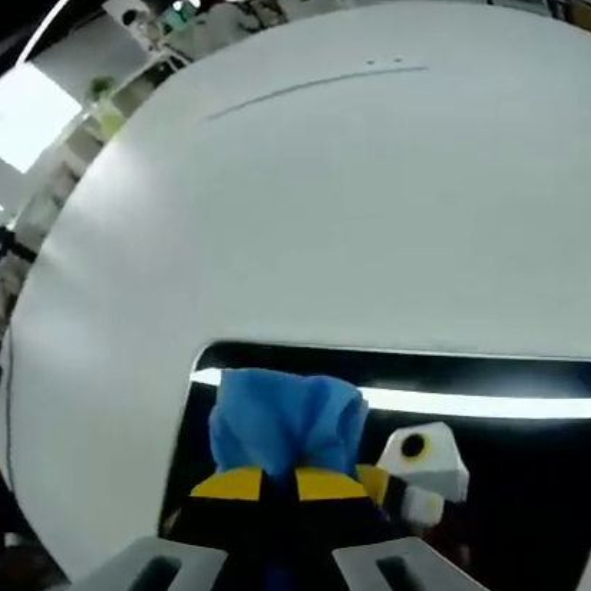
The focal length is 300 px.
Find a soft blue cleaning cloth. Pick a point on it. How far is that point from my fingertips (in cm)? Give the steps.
Where the fingertips would meet: at (291, 455), depth ~ 12.8 cm
Soft blue cleaning cloth: at (274, 421), depth ~ 10.9 cm
Forward = object depth - fingertip depth = 10.9 - 12.8 = -1.9 cm
Right of the fingertips ~ -0.8 cm
Down from the fingertips ~ -2.2 cm
Straight-line distance = sqrt(forward**2 + right**2 + down**2) = sqrt((-1.9)**2 + (-0.8)**2 + (-2.2)**2) = 3.0 cm
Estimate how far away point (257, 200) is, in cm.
21.9
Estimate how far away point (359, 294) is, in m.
0.152
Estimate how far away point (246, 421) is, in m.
0.110
